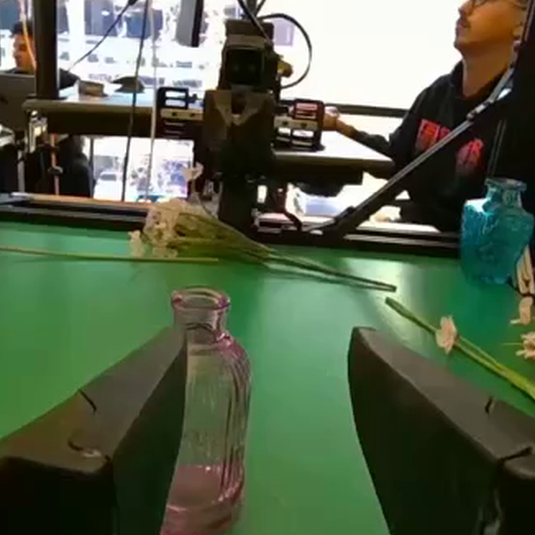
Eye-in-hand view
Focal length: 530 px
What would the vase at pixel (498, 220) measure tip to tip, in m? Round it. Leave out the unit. 0.13
